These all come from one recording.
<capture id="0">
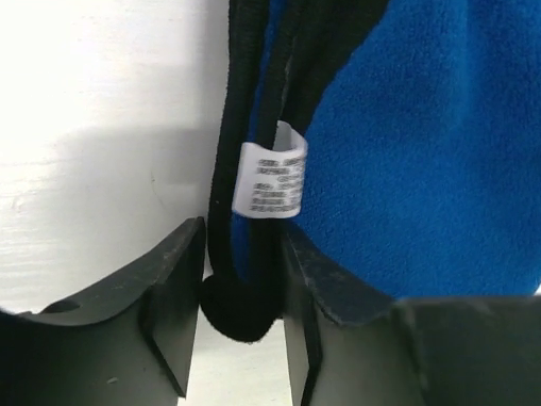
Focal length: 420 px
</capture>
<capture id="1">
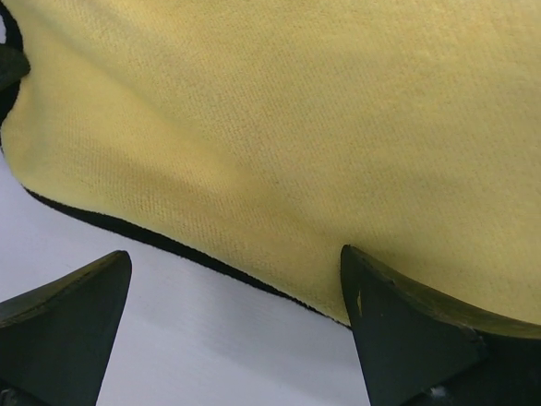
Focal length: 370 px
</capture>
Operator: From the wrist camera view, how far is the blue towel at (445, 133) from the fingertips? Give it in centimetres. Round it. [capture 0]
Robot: 8
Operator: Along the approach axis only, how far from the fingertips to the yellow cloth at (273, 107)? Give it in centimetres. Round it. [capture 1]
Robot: 4
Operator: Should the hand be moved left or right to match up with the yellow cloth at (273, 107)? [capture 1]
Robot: right
